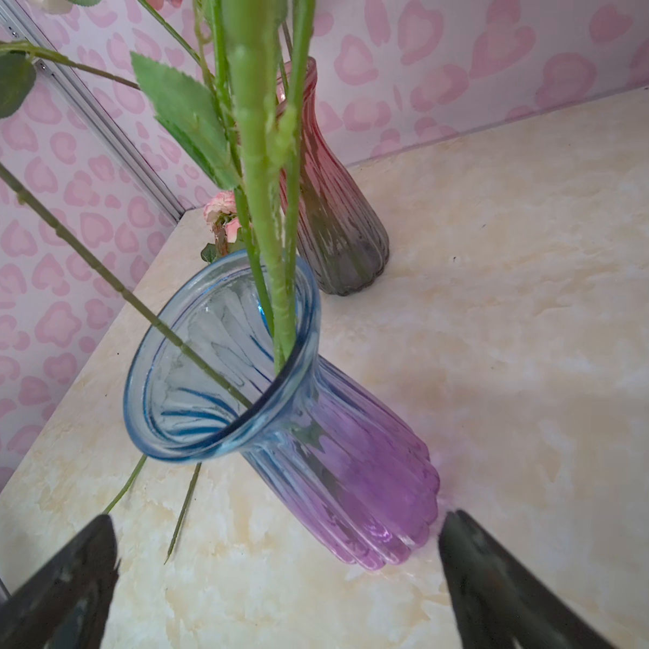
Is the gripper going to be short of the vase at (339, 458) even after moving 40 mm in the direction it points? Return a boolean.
true
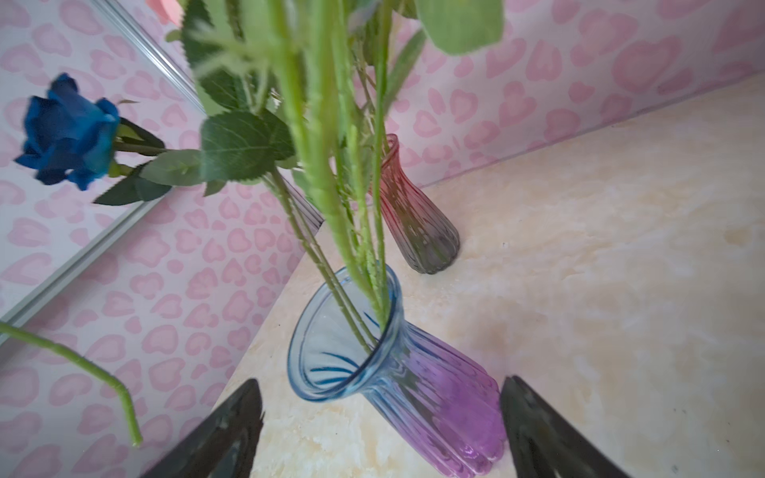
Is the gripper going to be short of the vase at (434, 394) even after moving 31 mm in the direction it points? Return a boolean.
true
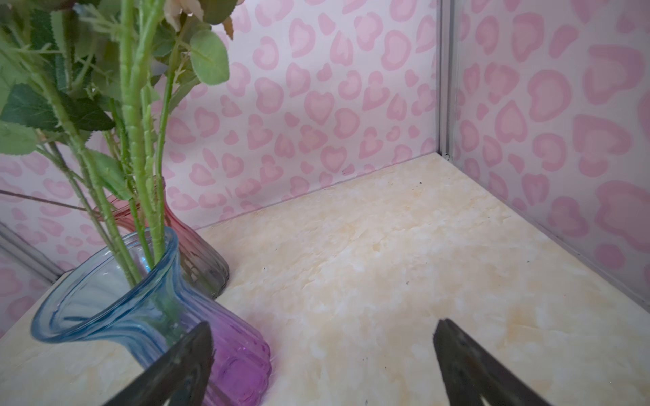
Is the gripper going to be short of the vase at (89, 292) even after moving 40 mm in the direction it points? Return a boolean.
true
